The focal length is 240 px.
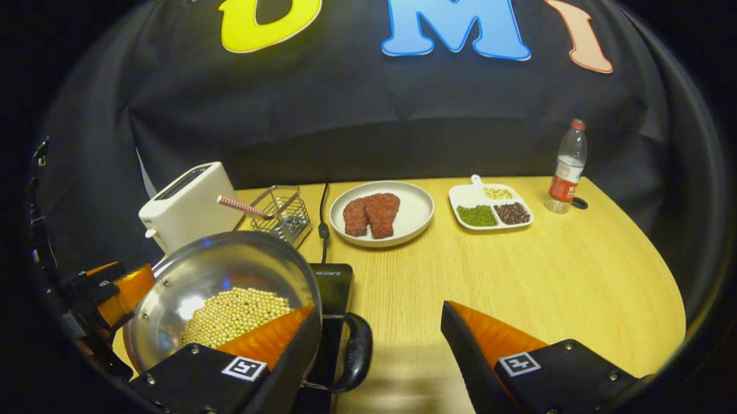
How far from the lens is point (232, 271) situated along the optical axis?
249 millimetres

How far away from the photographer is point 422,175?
58.1cm

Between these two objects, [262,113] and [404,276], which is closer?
[404,276]

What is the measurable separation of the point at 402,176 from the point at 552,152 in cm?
42.0

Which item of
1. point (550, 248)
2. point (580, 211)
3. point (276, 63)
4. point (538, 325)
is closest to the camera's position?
point (538, 325)

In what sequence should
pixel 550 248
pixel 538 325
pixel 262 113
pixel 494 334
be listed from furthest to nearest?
pixel 262 113 > pixel 550 248 > pixel 538 325 > pixel 494 334

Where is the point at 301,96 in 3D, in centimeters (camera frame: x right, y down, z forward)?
(-15.8, -29.4, 48.8)

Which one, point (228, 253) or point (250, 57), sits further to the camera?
point (250, 57)

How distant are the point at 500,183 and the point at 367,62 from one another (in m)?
0.449

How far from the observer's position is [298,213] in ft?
1.497

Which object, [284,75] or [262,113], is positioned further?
[262,113]

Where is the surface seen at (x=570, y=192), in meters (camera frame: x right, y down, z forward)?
(0.405, -0.036, 0.348)

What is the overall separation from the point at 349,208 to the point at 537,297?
0.375 metres

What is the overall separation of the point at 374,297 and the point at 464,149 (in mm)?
429

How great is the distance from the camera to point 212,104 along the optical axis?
482mm

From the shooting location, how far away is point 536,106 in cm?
41.0

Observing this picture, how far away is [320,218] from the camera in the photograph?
0.483 metres

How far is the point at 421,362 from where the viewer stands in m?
0.211

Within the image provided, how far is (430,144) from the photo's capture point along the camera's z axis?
1.727ft

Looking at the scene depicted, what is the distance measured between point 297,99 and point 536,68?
57.5 centimetres

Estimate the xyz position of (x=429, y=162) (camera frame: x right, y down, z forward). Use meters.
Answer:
(0.147, -0.124, 0.555)

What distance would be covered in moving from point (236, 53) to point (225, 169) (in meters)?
0.389

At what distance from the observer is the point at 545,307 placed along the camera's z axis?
22.8cm
